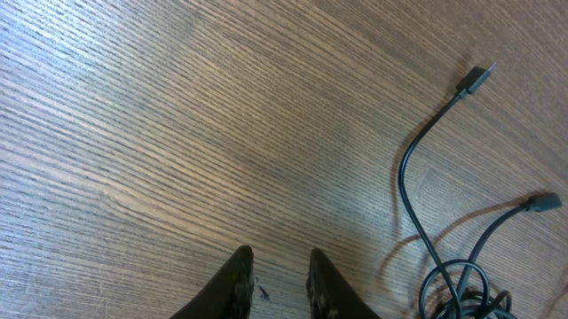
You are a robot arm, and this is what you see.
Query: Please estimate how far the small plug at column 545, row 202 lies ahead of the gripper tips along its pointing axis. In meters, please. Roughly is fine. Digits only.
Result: 0.12
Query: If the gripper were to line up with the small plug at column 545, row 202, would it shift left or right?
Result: right
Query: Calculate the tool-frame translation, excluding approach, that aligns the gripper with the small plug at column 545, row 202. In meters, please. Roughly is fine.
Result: right 0.21 and down 0.06
